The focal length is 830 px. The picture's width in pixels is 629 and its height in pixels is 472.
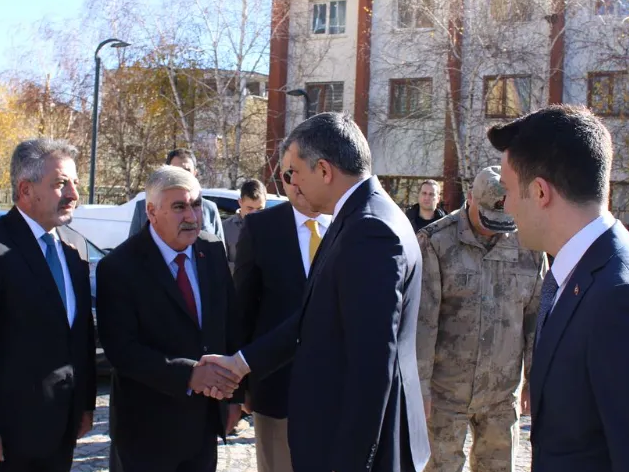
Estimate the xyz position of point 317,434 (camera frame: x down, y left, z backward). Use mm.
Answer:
(655, -8, -2779)

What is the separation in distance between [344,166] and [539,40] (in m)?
23.6

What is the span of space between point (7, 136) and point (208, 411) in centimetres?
3550

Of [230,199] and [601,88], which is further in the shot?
[601,88]

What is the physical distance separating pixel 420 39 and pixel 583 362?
25880 mm

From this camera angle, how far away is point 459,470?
408 centimetres

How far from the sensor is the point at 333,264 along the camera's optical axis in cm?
277

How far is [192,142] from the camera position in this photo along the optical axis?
25680 millimetres

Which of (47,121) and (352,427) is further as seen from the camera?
(47,121)

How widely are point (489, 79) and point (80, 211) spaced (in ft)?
54.1

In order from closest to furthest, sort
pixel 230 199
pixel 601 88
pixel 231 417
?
pixel 231 417 → pixel 230 199 → pixel 601 88

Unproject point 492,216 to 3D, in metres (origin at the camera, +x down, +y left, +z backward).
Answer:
(-0.09, -0.83, -3.96)

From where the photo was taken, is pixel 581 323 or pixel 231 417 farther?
pixel 231 417

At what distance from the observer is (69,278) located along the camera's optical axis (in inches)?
138

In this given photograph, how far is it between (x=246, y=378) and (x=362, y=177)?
1456 millimetres

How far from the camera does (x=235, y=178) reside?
25210 millimetres

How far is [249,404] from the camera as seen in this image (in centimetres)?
418

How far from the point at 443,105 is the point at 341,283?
24.4 m

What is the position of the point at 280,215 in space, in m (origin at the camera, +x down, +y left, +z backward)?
(-0.11, 0.18, -4.37)

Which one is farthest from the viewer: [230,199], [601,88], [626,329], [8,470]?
[601,88]

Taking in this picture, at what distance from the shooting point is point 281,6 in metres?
25.8

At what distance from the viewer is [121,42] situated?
61.6ft

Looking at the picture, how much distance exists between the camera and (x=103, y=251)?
29.4 feet
